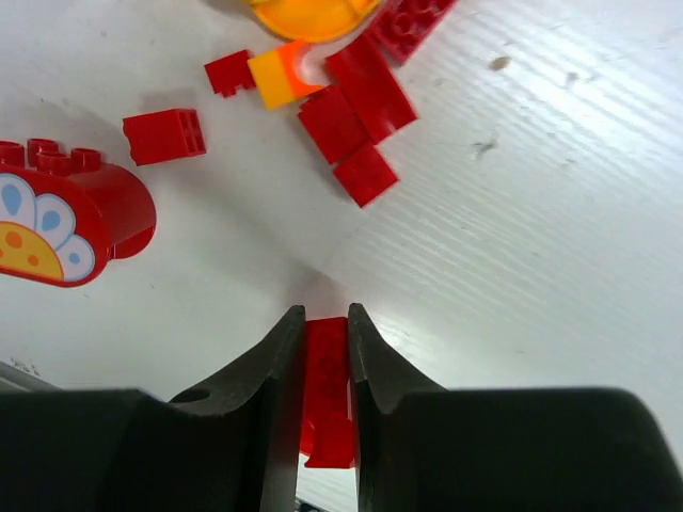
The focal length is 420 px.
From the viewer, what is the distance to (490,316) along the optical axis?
16.8cm

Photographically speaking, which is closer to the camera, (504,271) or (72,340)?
(504,271)

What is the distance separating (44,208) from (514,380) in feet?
0.61

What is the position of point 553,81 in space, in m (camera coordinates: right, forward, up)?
(0.070, 0.139, 0.059)

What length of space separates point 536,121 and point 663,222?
62mm

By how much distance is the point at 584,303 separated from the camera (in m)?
0.16

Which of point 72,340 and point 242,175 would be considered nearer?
point 242,175

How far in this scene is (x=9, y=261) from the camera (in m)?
0.14

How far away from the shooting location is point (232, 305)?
17.4cm

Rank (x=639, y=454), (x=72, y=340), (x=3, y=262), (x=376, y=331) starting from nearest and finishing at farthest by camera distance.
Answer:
1. (x=639, y=454)
2. (x=376, y=331)
3. (x=3, y=262)
4. (x=72, y=340)

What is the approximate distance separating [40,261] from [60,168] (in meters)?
0.03

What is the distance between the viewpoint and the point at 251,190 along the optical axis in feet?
0.52

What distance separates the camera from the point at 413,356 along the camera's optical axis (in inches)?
6.95

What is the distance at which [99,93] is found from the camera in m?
0.15

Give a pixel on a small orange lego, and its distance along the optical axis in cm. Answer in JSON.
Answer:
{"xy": [279, 78], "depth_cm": 12.9}

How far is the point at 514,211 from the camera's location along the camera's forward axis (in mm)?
154

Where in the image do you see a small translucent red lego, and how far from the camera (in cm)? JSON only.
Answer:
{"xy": [329, 367], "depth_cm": 13.7}

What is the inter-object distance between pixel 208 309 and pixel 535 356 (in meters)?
0.14

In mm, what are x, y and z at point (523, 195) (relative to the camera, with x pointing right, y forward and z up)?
(65, 152, 23)
